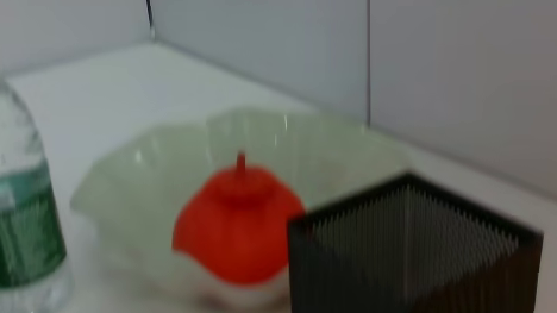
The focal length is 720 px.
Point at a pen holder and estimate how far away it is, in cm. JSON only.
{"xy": [414, 282], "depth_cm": 34.6}
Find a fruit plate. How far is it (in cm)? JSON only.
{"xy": [133, 192], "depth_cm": 50.4}
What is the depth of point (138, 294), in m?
0.446
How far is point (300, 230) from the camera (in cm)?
29.5
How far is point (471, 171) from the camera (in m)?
0.547
